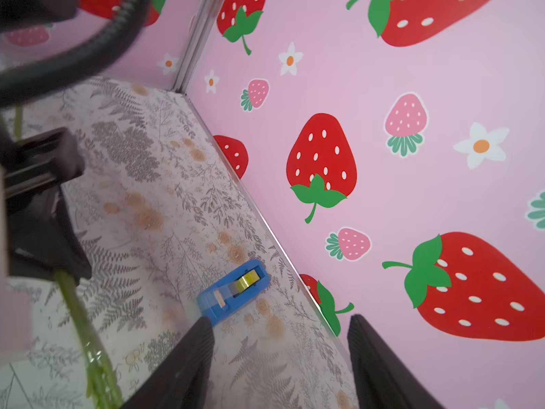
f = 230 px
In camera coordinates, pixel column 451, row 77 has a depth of 0.342 m.
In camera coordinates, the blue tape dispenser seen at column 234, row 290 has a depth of 0.377 m.
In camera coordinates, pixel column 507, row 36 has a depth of 0.298 m.
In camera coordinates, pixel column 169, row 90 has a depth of 0.728 m.
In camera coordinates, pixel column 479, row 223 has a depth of 0.345 m.
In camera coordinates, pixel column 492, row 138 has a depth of 0.323 m.
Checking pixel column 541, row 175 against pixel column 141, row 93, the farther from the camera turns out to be pixel column 141, row 93.
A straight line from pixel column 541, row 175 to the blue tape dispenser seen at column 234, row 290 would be 0.469 m long.
